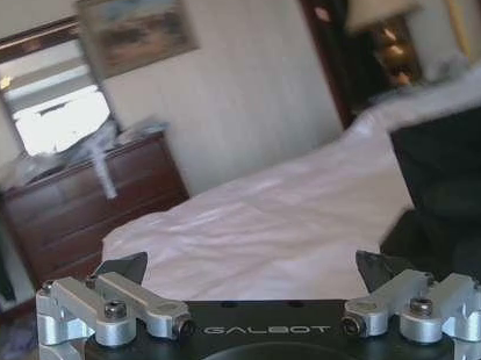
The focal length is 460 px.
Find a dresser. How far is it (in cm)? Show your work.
Position in the image: (59, 216)
Edge pixels: (16, 245), (181, 179)
Size in pixels = sqrt((181 - 16)^2 + (245 - 179)^2) = 178 px
True size ≈ 114.3 cm
Depth = focal length * true size / size in pixels = 460 * 114.3 / 178 = 295.4 cm
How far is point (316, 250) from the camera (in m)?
0.80
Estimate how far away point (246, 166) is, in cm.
385.8
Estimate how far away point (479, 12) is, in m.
2.29
